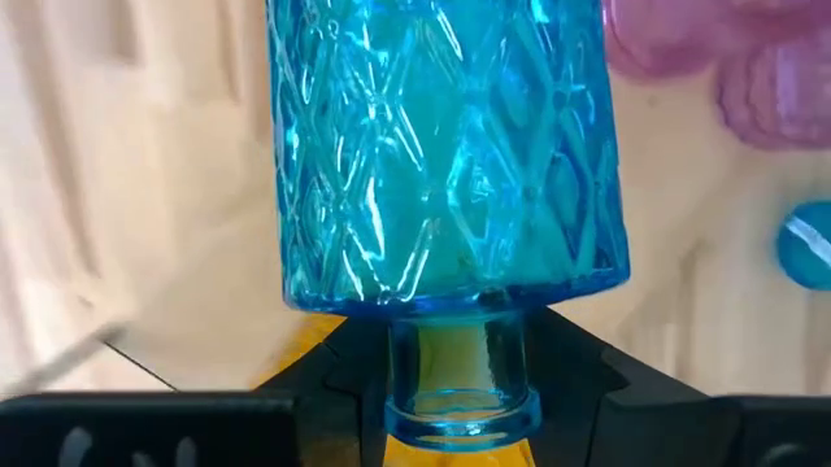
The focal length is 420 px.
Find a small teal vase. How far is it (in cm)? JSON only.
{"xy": [448, 190], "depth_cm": 6.8}
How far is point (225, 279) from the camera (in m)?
0.204
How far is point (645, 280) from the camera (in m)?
0.272
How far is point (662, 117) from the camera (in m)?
0.209
